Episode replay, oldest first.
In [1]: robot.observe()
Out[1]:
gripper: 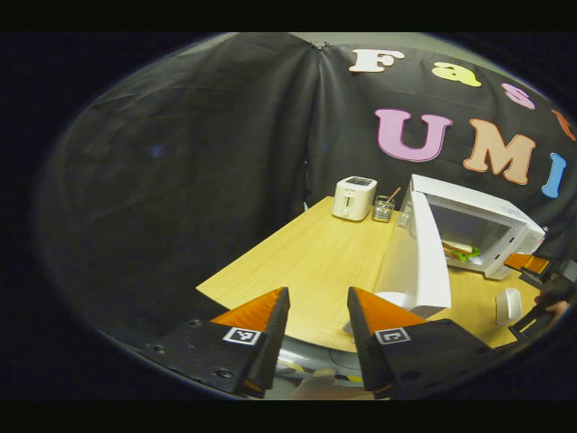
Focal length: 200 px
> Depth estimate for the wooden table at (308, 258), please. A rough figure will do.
50 cm
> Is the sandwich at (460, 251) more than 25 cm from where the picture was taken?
yes
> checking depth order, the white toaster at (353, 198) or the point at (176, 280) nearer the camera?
the point at (176, 280)
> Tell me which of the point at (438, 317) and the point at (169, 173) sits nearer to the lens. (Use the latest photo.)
the point at (438, 317)
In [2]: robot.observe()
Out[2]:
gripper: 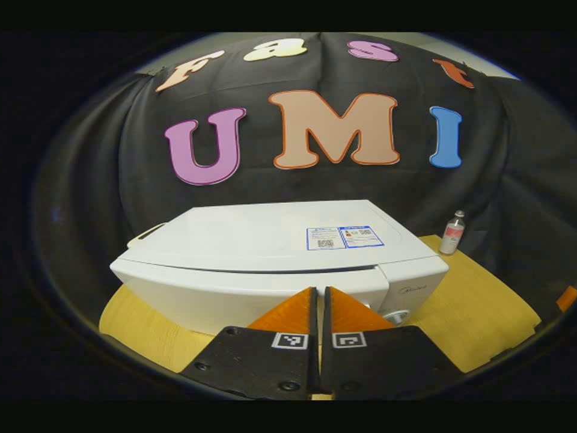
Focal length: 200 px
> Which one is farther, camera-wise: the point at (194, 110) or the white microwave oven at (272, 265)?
the point at (194, 110)
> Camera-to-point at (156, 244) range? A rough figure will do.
23 cm
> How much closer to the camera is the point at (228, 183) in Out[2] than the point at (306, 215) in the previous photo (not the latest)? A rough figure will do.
17 cm
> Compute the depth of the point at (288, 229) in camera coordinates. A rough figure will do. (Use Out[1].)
64 cm
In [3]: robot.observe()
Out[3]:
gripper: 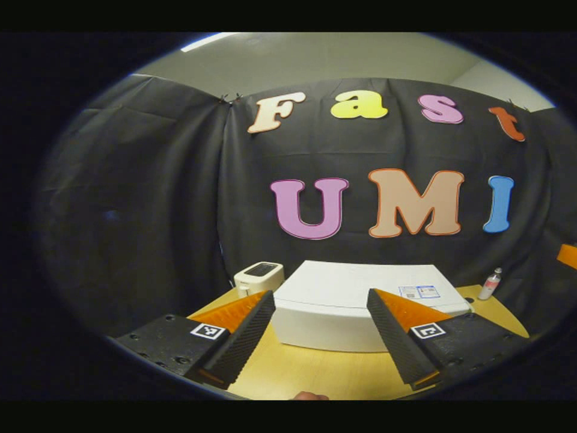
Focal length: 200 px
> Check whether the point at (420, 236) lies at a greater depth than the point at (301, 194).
no
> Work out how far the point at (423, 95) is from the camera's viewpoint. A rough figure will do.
46 cm
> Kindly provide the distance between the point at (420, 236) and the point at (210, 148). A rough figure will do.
99 cm
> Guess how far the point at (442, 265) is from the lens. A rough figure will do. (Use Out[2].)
14 cm
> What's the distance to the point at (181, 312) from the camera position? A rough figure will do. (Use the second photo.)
19 cm
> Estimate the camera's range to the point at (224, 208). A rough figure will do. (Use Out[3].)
86 cm
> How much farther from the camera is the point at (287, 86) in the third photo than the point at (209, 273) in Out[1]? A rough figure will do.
11 cm
